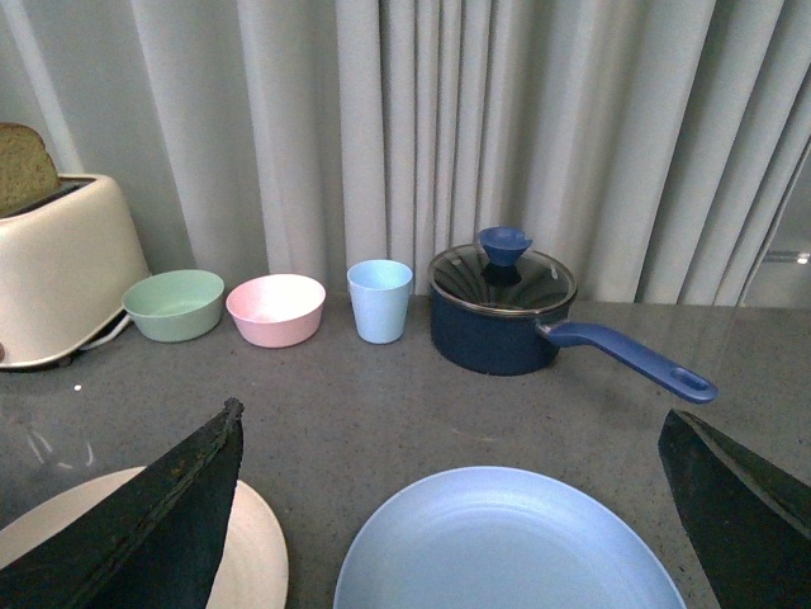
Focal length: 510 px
* **the green bowl at pixel x=165, y=320 width estimate:** 0.116 m
* **true width of the small pink bowl at pixel x=274, y=310:** 0.114 m
* **gripper opening for the light blue cup:** 0.062 m
